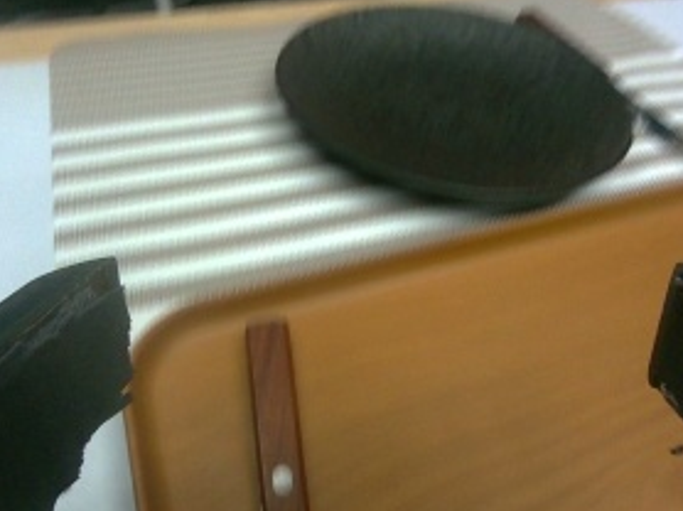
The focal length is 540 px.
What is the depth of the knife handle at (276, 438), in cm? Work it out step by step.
True span ≈ 1.4 cm
Edges: (255, 441), (299, 436)
Span in the image = √((299 - 255)² + (441 - 436)²) = 44 px
Depth = focal length · true span / span in the image = 540 · 1.4 / 44 = 17.2 cm
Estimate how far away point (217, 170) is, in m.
0.279
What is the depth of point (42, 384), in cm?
6.6
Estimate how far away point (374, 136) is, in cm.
28.8
